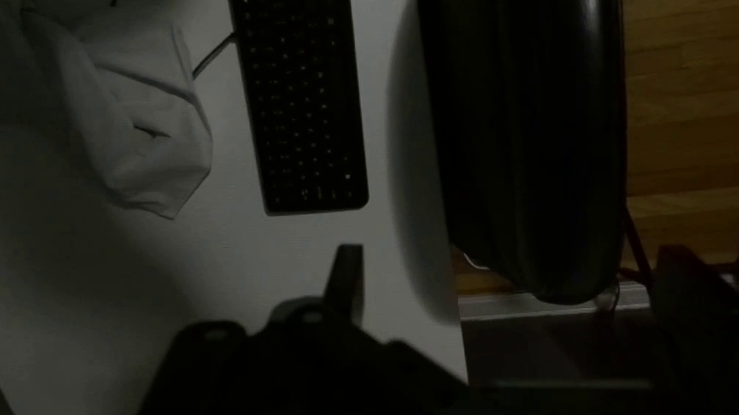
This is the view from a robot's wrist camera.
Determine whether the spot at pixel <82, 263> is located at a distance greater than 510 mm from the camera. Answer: yep
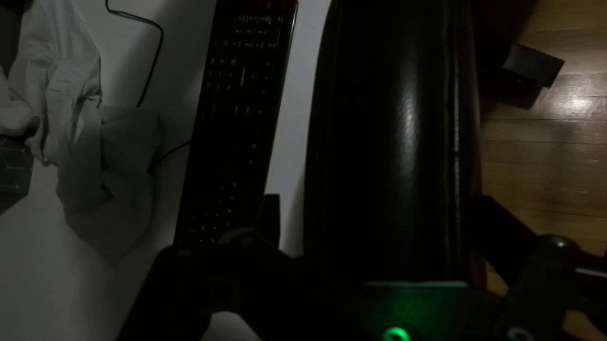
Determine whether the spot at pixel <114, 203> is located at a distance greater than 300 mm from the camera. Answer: yep
